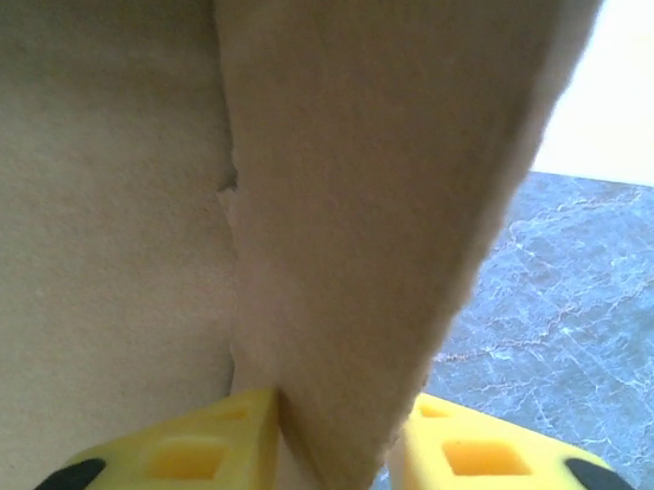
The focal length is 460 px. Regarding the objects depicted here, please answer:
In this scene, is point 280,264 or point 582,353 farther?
point 582,353

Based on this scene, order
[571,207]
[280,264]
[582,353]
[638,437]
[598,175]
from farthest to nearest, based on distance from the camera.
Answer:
[598,175] → [571,207] → [582,353] → [638,437] → [280,264]

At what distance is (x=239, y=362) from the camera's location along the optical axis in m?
0.112

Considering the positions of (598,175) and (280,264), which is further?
(598,175)

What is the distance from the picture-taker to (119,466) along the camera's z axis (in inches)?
2.52

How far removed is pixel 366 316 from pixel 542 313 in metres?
0.195

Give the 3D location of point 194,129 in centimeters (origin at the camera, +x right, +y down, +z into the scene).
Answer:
(-2.5, -2.2, 8.9)

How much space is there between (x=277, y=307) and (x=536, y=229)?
22.4 centimetres

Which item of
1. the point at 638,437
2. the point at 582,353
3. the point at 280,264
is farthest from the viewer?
the point at 582,353

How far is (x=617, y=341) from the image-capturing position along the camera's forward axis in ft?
0.741

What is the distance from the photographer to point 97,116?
0.083 meters

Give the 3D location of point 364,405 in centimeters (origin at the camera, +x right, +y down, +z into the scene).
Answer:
(0.5, 2.3, 6.6)

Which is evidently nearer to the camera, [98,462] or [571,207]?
[98,462]

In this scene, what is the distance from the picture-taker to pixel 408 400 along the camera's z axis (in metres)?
0.061

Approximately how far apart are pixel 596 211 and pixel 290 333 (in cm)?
27.8

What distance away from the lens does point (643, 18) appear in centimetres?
26.0

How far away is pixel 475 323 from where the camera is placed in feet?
0.700

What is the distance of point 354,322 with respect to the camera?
0.064 m

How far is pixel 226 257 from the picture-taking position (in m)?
0.105

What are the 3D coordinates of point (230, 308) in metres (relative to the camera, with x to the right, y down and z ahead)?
(-0.023, 0.015, 0.112)

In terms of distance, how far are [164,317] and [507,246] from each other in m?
0.198

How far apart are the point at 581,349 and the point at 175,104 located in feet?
0.697

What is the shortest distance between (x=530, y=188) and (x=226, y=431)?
269mm
